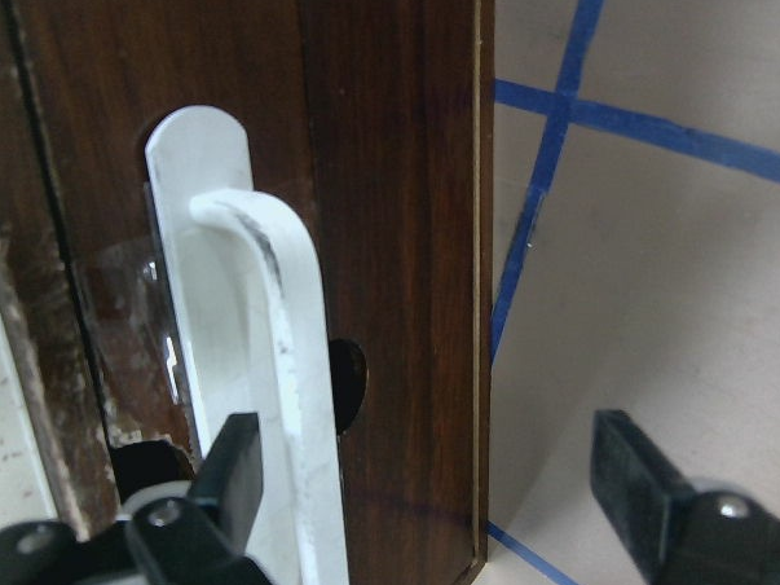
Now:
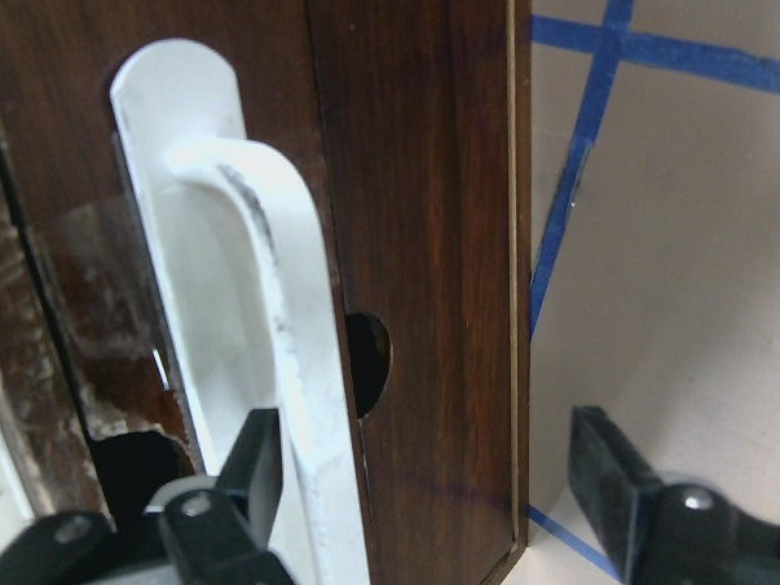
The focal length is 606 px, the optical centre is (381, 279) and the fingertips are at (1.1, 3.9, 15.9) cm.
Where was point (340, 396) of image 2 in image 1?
[330, 410]
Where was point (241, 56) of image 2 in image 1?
[250, 118]
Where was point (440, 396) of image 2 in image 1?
[409, 416]
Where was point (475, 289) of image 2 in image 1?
[442, 319]
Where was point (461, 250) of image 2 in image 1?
[430, 284]
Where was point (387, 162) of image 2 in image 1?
[368, 206]
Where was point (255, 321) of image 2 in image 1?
[254, 345]
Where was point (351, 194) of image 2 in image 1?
[336, 234]
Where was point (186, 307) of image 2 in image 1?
[198, 332]
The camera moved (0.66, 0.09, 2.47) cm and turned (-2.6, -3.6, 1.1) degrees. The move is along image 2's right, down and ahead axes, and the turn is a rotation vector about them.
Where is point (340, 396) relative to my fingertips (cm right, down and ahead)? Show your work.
Same point in image 1: (330, 410)
Lens distortion: small
Without the rotation = (330, 410) rotated by (2.6, 3.6, -1.1) degrees = (371, 382)
Disparity in x = 371 - 340 = 31 px
Pixels from centre = 371 - 381 = -10 px
Depth = (focal length × move right - pixels from centre × move ahead) / disparity = (606 × 0.66 - (-10) × 2.47) / 31 = (399.96 - (-24.7)) / 31 = 424.66 / 31 = 13.7 cm
Right of the camera = (x - centre x) × depth / focal length = (340 - 381) × 13.7 / 606 = -0.9 cm
Down from the camera = (y - centre y) × depth / focal length = (396 - 279) × 13.7 / 606 = 2.6 cm
From the fingertips = (right, down, depth) - fingertips = (-0.9, 2.6, 13.7) - (1.1, 3.9, 15.9) = (-2.0, -1.3, -2.2) cm
Would closing now pinch that exact spot? maybe
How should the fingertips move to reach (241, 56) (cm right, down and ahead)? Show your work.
Same point in image 1: (250, 118)
Lens distortion: small
Without the rotation = (250, 118) rotated by (2.6, 3.6, -1.1) degrees = (285, 92)
Disparity in x = 285 - 241 = 44 px
Pixels from centre = 285 - 381 = -96 px
Depth = (focal length × move right - pixels from centre × move ahead) / disparity = (606 × 0.66 - (-96) × 2.47) / 44 = (399.96 - (-237.12)) / 44 = 637.08 / 44 = 14.5 cm
Right of the camera = (x - centre x) × depth / focal length = (241 - 381) × 14.5 / 606 = -3.3 cm
Down from the camera = (y - centre y) × depth / focal length = (56 - 279) × 14.5 / 606 = -5.3 cm
From the fingertips = (right, down, depth) - fingertips = (-3.3, -5.3, 14.5) - (1.1, 3.9, 15.9) = (-4.4, -9.2, -1.4) cm
Would closing now pinch that exact spot? no
